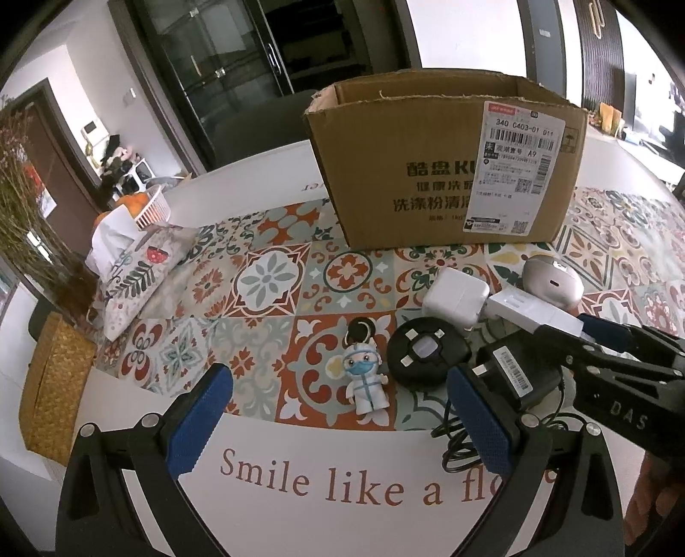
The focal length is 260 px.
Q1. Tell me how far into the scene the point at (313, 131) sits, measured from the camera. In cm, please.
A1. 16.8 cm

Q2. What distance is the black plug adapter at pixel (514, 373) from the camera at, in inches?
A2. 5.2 in

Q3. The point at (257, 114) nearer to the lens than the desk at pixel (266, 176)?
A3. nope

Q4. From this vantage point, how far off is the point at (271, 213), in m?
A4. 0.372 m

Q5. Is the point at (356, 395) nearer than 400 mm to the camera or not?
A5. yep

